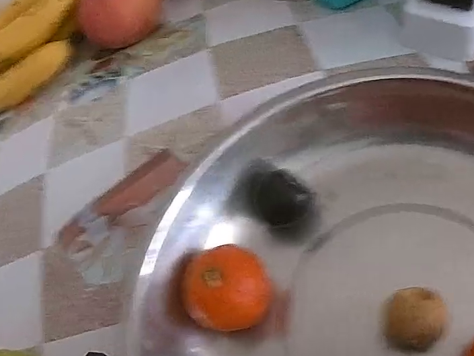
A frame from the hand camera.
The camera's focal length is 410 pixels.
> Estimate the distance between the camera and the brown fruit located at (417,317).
5.9 inches.
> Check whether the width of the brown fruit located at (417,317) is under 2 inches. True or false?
True.
